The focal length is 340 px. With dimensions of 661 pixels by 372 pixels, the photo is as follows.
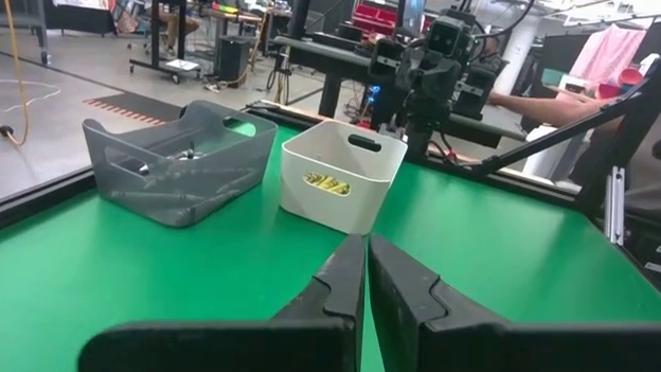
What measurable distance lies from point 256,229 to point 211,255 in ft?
0.216

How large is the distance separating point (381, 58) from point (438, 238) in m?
0.293

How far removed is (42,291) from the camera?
255mm

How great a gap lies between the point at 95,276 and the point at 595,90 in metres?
3.143

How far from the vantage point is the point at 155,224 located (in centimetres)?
35.3

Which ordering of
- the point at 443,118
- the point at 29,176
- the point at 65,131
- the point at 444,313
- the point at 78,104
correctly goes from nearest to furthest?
the point at 444,313
the point at 443,118
the point at 29,176
the point at 65,131
the point at 78,104

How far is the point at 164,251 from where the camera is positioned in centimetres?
32.1

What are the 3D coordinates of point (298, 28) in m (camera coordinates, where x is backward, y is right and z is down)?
(-1.074, -0.100, -0.492)

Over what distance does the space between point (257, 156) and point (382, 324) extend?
38.2 centimetres

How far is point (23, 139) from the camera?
6.935ft

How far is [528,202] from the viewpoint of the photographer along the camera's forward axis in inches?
25.51

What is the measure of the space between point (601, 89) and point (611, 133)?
2127 mm

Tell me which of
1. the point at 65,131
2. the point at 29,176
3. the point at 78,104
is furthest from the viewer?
the point at 78,104

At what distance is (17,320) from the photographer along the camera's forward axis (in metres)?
0.231

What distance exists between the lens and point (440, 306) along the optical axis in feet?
0.202

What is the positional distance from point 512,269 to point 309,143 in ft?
1.046

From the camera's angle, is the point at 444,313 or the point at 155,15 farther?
the point at 155,15

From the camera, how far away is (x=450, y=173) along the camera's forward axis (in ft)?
2.302

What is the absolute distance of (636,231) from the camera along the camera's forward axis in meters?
0.656

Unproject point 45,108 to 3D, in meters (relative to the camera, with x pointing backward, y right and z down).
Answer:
(-2.575, -2.132, -0.577)

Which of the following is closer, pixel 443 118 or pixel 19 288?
pixel 19 288

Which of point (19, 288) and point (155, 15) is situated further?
point (155, 15)

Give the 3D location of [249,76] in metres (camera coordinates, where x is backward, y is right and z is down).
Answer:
(-4.827, -1.132, -1.525)
